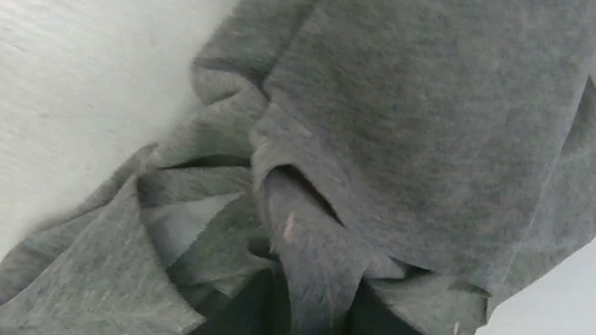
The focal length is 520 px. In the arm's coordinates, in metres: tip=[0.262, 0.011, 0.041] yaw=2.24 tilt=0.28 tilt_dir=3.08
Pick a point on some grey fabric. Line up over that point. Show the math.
Grey fabric: at (387, 157)
Where the gripper would land: (305, 277)
Gap right in the image ~ 0.024 m
Gap up in the image ~ 0.033 m
Image right, in the arm's axes = (cos(yaw), sin(yaw)) = (cos(2.24), sin(2.24)) = (-0.620, 0.784)
Image up, in the arm's axes = (-sin(yaw), cos(yaw)) = (-0.784, -0.620)
Move = gap right * image right + gap up * image up = 0.024 * (-0.620, 0.784) + 0.033 * (-0.784, -0.620) = (-0.041, -0.002) m
Target = tip + move = (0.262, 0.011) + (-0.041, -0.002) = (0.221, 0.009) m
Distance to move = sqrt((-0.041)**2 + (-0.002)**2) = 0.041 m
Already lined up (within 0.02 m)? 0.041 >= 0.02, so no
